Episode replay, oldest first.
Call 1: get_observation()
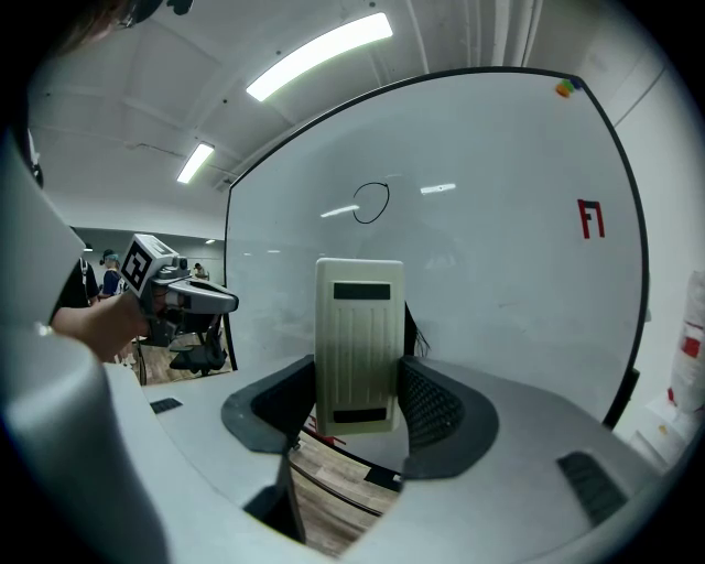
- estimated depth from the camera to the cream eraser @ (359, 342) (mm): 90
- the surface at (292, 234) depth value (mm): 390
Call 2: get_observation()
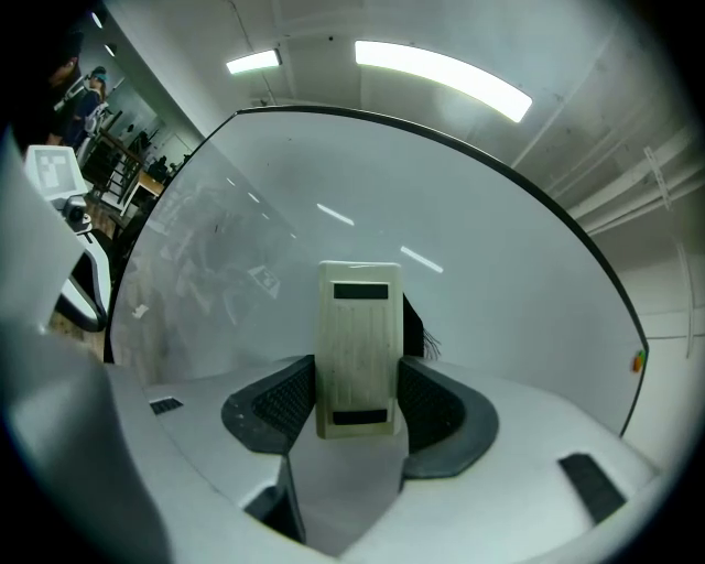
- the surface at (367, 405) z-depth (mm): 86
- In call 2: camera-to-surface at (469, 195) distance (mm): 151
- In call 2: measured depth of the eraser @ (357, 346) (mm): 90
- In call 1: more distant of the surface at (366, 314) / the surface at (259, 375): surface at (366, 314)
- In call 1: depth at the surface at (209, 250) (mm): 3864
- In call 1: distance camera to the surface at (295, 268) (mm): 383
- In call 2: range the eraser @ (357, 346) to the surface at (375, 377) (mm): 22
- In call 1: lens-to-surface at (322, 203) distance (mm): 341
